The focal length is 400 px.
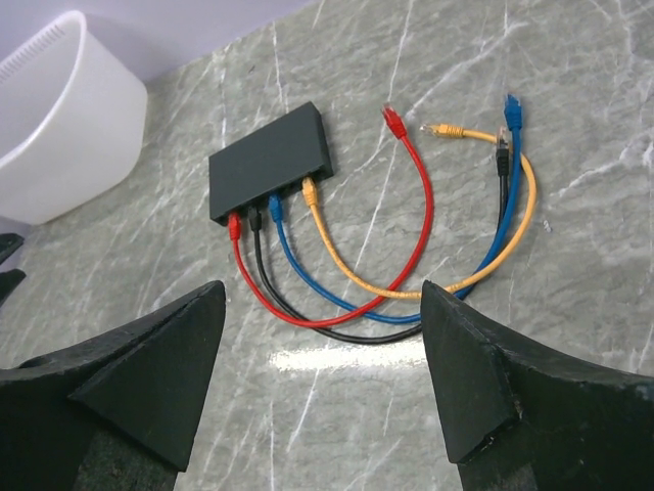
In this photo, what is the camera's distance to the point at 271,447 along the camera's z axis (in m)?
0.367

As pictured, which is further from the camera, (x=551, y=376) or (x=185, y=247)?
(x=185, y=247)

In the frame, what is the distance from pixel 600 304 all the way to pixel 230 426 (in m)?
0.343

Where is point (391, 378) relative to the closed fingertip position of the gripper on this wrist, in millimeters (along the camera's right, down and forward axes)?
(54, 97, 191)

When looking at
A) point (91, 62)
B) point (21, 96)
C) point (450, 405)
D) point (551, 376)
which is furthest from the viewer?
point (21, 96)

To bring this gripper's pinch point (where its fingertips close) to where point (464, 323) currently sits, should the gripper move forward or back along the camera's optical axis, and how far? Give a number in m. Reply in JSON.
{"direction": "back", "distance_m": 0.046}

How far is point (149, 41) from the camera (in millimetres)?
667

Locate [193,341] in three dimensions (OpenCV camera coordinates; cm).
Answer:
(-4.2, 2.9, 11.9)

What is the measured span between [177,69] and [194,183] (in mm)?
282

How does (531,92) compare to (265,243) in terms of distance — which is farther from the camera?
(265,243)

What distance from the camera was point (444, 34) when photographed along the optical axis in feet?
1.491

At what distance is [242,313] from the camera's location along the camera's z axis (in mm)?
440

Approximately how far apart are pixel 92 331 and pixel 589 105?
0.641 meters

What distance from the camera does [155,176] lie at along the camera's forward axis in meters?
0.617

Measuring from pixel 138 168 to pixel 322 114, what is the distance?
342mm

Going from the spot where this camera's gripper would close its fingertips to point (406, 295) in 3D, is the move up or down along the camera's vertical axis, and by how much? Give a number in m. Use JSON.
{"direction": "down", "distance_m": 0.026}

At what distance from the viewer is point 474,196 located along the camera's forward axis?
36.7 centimetres

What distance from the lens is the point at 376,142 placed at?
0.442m

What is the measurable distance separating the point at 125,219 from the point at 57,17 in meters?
0.346

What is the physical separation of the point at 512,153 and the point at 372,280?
0.172 m

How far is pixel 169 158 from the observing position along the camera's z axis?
618 millimetres

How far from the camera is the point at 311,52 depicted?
55.3 centimetres

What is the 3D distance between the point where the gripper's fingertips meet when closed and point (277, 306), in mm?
282

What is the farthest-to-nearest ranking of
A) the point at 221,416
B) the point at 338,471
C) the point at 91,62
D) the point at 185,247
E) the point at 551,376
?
the point at 91,62 > the point at 185,247 > the point at 221,416 > the point at 338,471 > the point at 551,376

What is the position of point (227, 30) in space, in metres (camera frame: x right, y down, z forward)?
(-0.174, -0.345, 0.646)

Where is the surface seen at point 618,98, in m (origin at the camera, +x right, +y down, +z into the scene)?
(0.243, -0.123, 0.339)

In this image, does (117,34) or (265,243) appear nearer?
(265,243)
